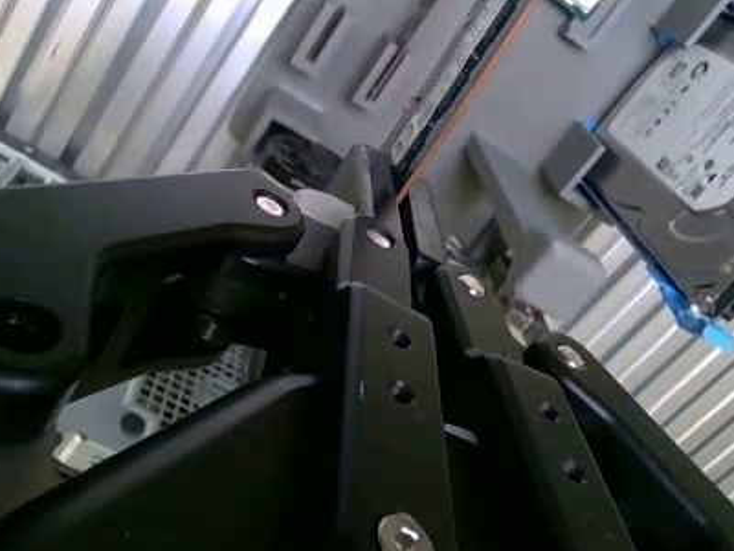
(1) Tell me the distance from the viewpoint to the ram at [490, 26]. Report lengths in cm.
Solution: 13.4
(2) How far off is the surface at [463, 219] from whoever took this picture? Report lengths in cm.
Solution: 42.1
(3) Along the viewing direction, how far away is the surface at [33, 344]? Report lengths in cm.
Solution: 6.9
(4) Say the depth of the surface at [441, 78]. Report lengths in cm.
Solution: 14.5
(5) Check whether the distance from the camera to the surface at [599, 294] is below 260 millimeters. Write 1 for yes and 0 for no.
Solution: 0
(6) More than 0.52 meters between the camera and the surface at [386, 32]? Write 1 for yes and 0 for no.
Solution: 0
